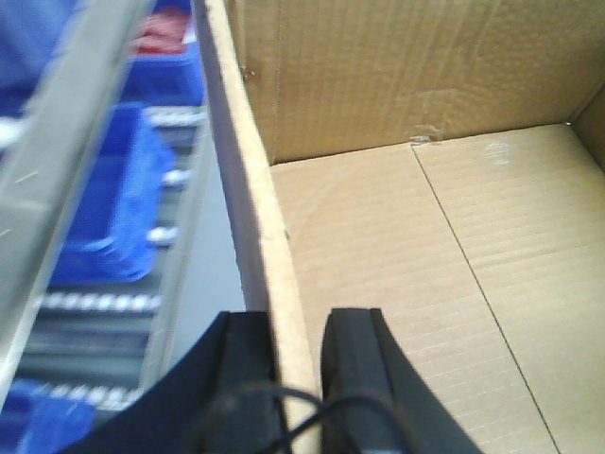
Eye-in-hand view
Can you estimate how far the point at (416, 275) is from the point at (326, 36) (cm)? Return JSON.
Answer:
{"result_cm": 16.2}
Using depth, how far is the point at (308, 241) from the carton at (425, 285) (cm)? Return JSON.
Answer:
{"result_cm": 8.2}
